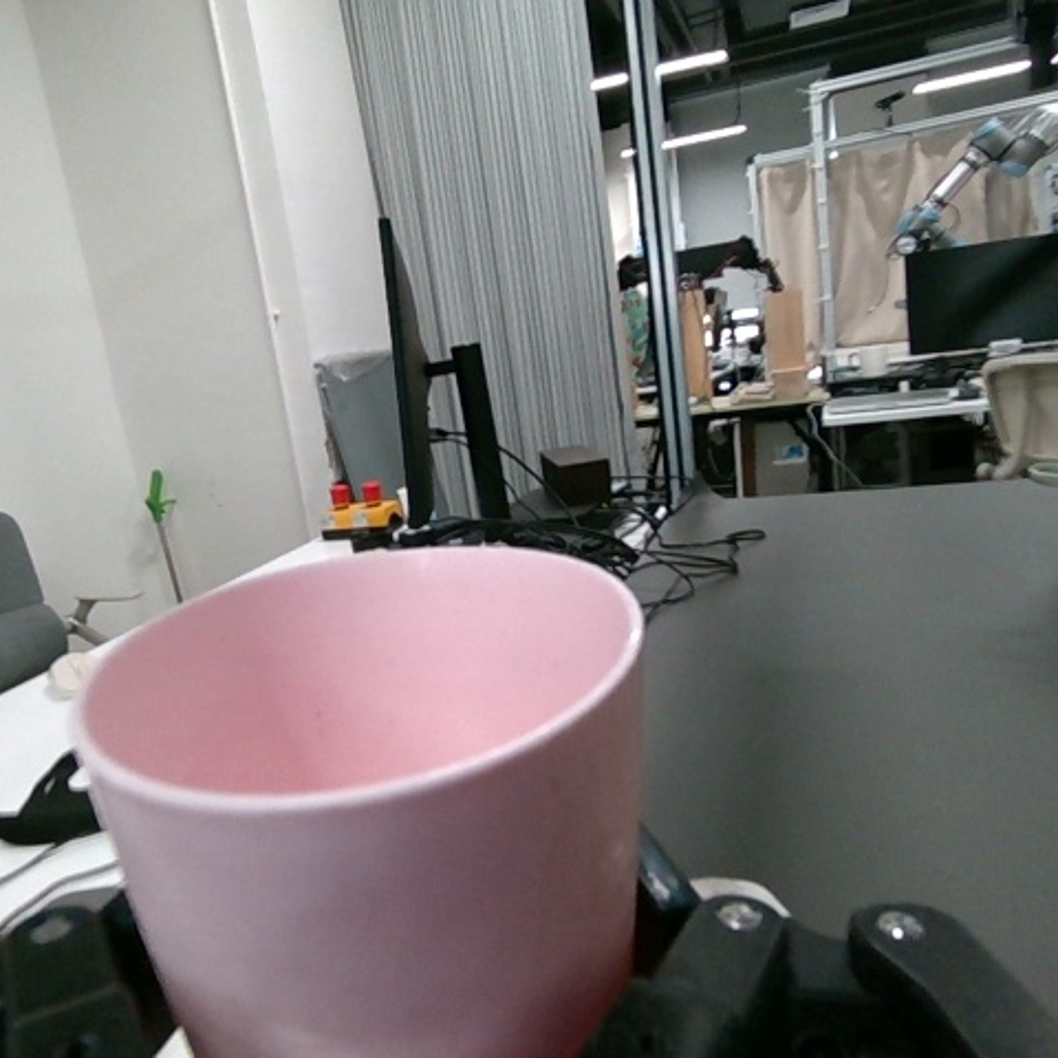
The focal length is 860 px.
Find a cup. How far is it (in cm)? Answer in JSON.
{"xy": [364, 761], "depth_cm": 14.3}
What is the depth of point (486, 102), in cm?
255.1
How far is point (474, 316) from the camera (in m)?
2.723
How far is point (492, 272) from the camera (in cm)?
266.5
